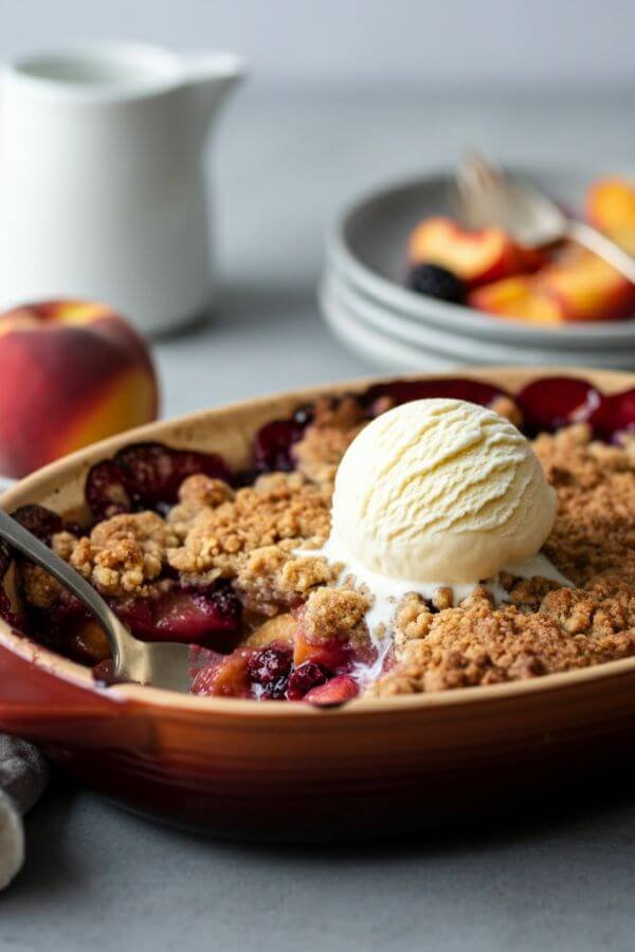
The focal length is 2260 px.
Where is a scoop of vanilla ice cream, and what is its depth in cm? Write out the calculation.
Position in the image: (441, 493)
Opposite edges: (336, 493), (554, 495)
Size in pixels = sqrt((554 - 336)^2 + (495 - 493)^2) = 218 px
Actual size: about 6.2 cm
Distance = focal length * actual size / size in pixels = 2260 * 6.2 / 218 = 64.3 cm
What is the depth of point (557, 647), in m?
0.603
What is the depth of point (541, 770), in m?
0.588
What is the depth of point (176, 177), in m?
0.895
